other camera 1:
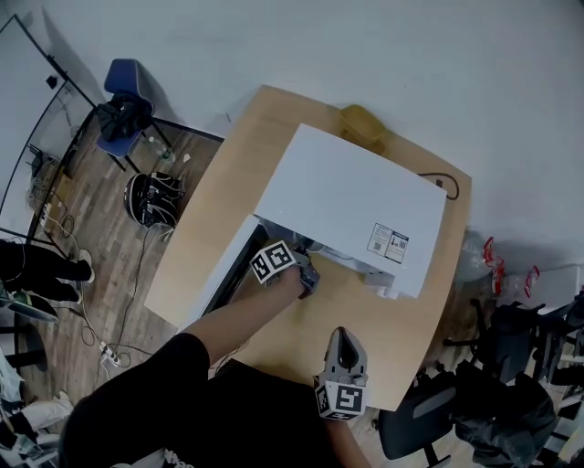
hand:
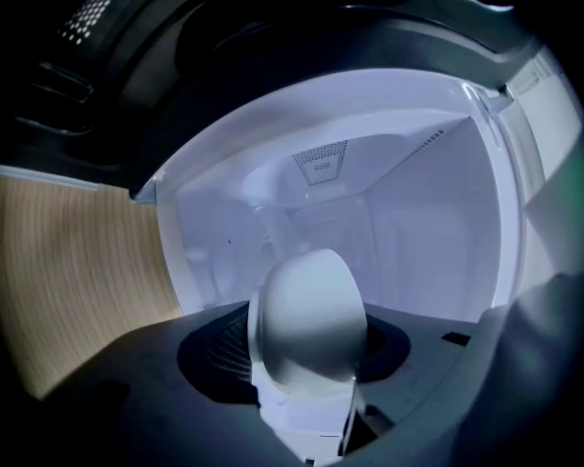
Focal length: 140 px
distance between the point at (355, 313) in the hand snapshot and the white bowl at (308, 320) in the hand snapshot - 26 mm.
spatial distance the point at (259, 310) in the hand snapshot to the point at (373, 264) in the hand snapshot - 292 mm.
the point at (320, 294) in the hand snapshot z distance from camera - 73 mm.
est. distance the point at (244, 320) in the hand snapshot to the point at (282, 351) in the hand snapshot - 32 mm.
